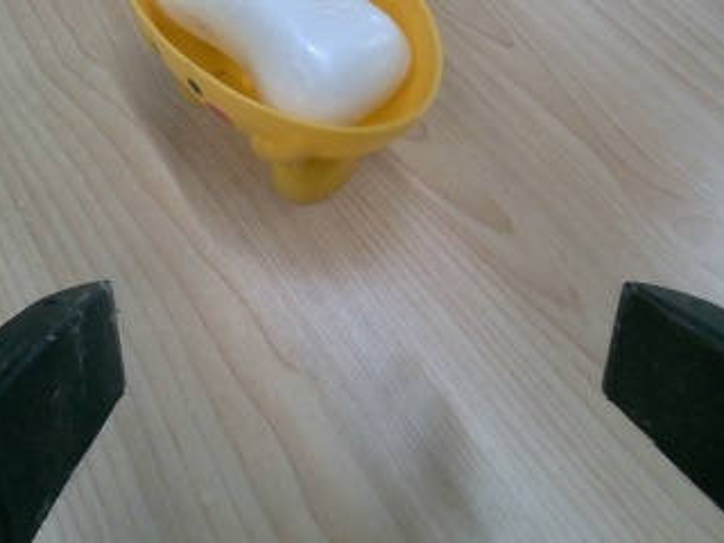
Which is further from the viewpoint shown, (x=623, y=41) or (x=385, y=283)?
(x=623, y=41)

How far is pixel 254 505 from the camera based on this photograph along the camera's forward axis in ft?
0.479

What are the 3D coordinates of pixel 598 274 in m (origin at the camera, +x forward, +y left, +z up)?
(0.183, -0.084, -0.001)

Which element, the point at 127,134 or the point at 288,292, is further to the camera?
the point at 127,134

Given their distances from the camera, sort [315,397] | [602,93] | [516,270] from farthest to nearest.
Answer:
[602,93] > [516,270] > [315,397]

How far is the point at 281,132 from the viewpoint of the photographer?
0.140 metres

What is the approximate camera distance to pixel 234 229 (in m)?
0.180

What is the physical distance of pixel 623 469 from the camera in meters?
0.158

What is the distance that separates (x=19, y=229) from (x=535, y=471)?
7.81 inches

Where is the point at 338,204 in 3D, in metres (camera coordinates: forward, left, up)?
(0.187, 0.009, 0.025)

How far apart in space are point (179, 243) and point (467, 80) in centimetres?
13.8

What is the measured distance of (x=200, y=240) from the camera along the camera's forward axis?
0.583 ft

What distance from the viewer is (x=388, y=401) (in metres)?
0.161

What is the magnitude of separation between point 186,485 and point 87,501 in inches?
1.20

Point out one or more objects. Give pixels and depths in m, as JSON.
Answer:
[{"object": "dish", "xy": [320, 107], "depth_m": 0.143}, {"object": "soap", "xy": [297, 44], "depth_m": 0.145}]

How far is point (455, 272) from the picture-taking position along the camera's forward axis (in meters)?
0.180

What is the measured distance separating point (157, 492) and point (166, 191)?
0.351ft

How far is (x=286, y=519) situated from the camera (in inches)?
5.71
